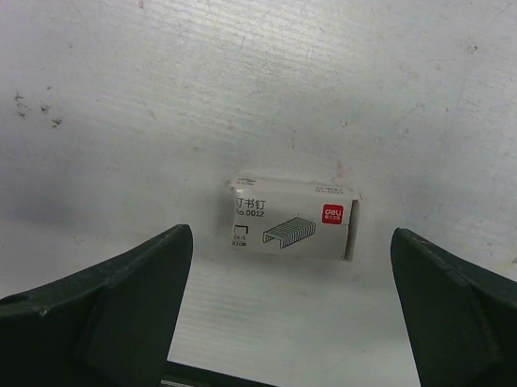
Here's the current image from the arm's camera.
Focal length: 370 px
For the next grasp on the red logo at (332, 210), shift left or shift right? Right
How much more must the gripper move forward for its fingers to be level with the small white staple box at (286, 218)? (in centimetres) 1.0 cm
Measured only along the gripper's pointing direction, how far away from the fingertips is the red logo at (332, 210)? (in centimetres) 1.2 cm
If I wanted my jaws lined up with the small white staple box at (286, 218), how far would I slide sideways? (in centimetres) Left 0.2 cm
